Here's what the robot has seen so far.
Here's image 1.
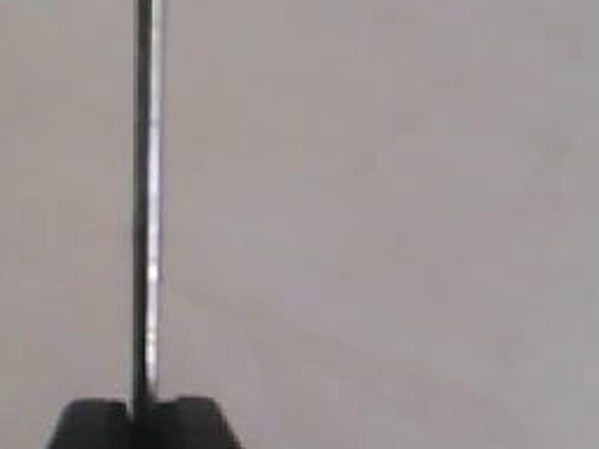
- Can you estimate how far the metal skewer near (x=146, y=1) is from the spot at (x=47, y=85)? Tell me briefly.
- About 0.018 m, straight-line.
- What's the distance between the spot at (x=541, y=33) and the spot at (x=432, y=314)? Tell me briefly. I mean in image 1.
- Looks like 0.042 m.
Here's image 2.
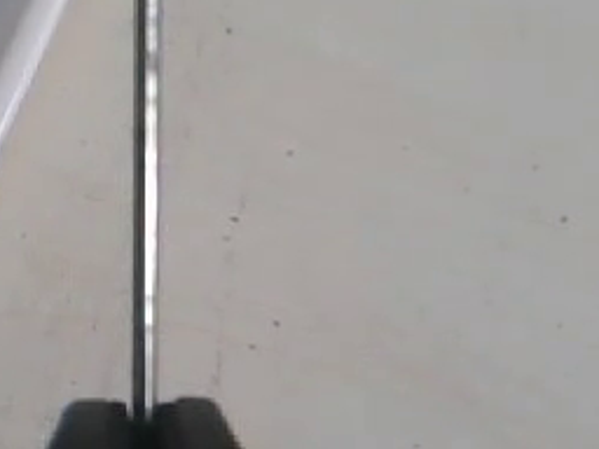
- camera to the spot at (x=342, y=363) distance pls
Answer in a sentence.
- It's about 0.215 m away.
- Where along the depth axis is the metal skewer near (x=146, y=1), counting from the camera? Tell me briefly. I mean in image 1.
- 0.153 m or so.
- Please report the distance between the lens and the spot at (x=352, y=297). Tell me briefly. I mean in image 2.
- 0.217 m or so.
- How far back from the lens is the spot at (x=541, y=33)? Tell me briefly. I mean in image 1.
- Around 0.165 m.
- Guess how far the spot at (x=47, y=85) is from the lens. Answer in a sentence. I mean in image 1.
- I'd estimate 0.152 m.
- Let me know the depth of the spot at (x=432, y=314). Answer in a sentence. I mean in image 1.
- That's 0.167 m.
